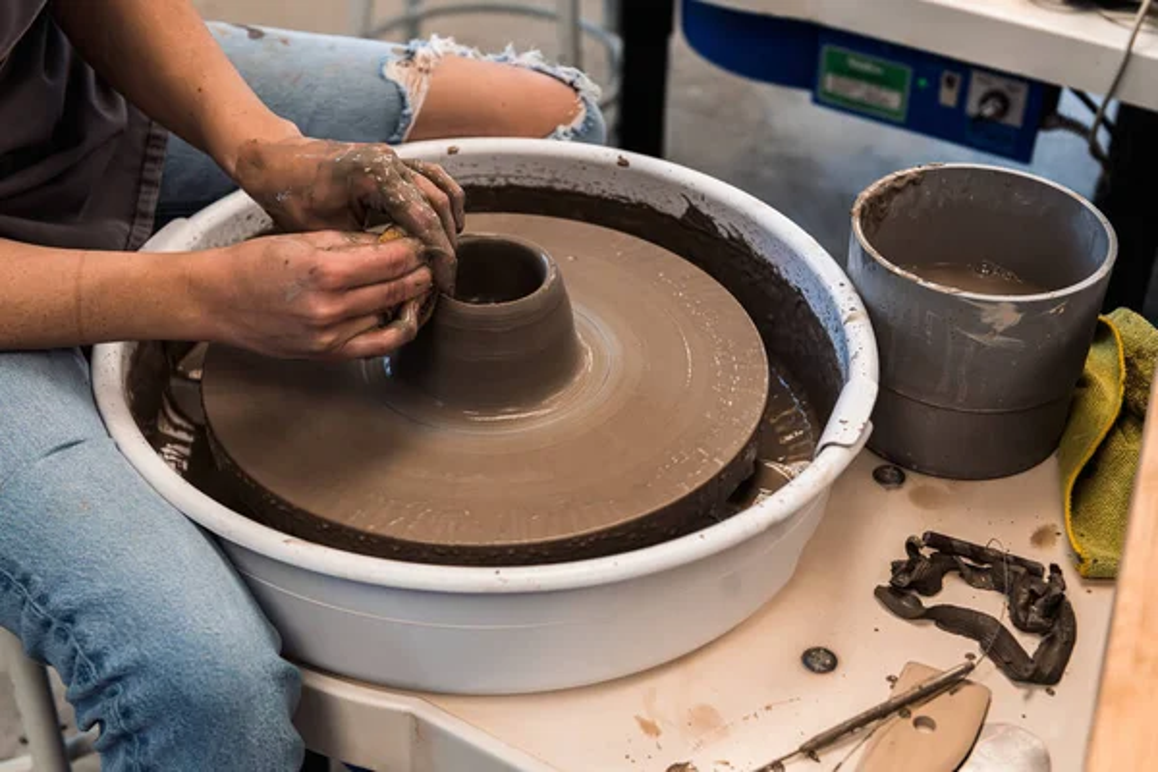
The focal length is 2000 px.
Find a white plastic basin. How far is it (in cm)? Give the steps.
Position in the image: (533, 597)
Edges: (255, 591), (875, 354)
Size in the image = sqrt((875 - 255)**2 + (591 - 354)**2) = 664 px
Physical size ~ 35.4 cm
Distance = focal length * physical size / size in the image = 2000 * 35.4 / 664 = 106.6 cm
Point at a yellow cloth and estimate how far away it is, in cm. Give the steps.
Position in the image: (1106, 441)
Edges: (1085, 576), (1126, 309)
Size in the image = sqrt((1126 - 1085)**2 + (576 - 309)**2) = 270 px
Physical size ~ 16.1 cm
Distance = focal length * physical size / size in the image = 2000 * 16.1 / 270 = 119.3 cm
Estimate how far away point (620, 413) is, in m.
1.184
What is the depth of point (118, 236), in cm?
123.4
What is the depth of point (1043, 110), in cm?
157.3
